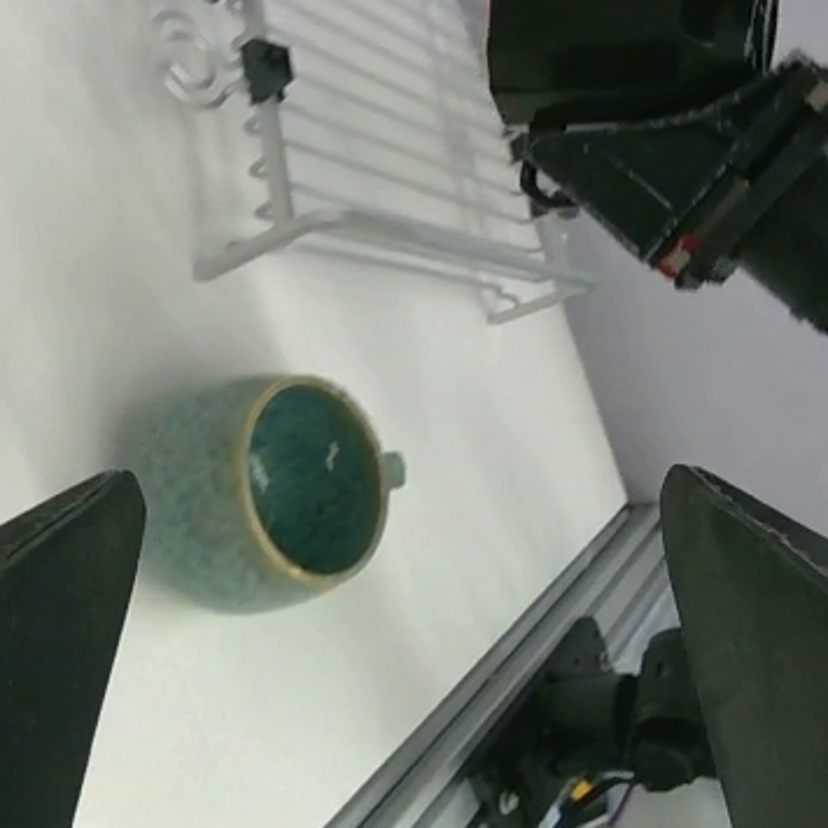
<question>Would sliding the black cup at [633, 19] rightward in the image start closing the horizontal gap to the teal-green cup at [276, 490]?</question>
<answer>No.</answer>
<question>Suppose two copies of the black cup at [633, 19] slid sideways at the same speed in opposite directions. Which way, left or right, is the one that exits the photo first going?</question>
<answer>Right.</answer>
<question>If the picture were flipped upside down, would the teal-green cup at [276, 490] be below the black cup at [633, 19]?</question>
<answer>No.</answer>
